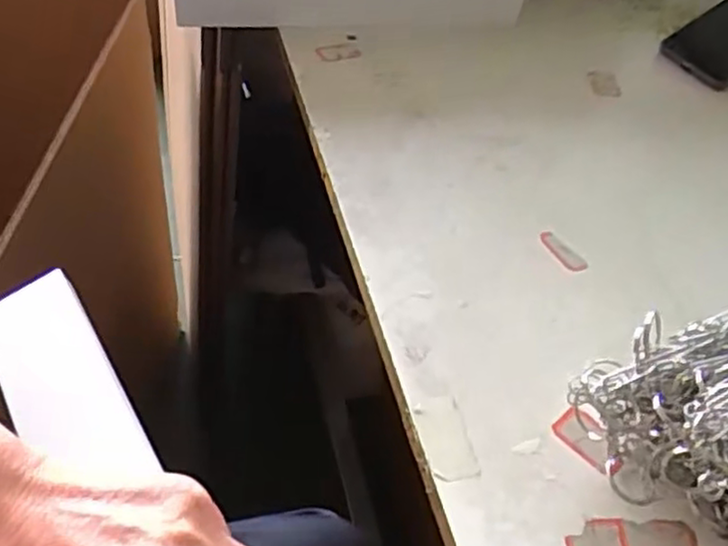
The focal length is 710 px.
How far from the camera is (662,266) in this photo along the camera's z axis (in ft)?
1.552

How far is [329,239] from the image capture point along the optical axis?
0.959 meters

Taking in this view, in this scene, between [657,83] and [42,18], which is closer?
[657,83]

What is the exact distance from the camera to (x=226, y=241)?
41.10 inches

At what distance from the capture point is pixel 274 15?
0.587 meters

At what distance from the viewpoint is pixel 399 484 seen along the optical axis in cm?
105.9

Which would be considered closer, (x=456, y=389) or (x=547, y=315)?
(x=456, y=389)

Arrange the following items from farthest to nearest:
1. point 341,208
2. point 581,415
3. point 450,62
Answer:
point 450,62 → point 341,208 → point 581,415

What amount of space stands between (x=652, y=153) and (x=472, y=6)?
0.199 m

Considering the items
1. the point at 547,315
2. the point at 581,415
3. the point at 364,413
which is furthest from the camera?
the point at 364,413

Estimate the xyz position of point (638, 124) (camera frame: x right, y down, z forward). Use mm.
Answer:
(215, -116, 552)

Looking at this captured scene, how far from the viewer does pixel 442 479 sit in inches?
13.37

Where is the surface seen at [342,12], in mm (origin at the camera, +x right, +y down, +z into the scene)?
(-18, -215, 577)

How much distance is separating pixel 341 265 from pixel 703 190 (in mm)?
540

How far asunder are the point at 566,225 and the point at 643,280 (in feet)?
0.196

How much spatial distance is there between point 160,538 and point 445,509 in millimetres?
137

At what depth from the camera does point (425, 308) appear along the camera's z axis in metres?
0.410

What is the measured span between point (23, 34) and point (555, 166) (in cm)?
67.2

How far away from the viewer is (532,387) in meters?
0.378

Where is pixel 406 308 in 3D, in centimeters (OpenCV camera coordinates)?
(2.5, 2.0, 40.8)

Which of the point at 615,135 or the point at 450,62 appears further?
the point at 450,62

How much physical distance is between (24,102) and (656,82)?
748mm

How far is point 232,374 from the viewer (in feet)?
3.644
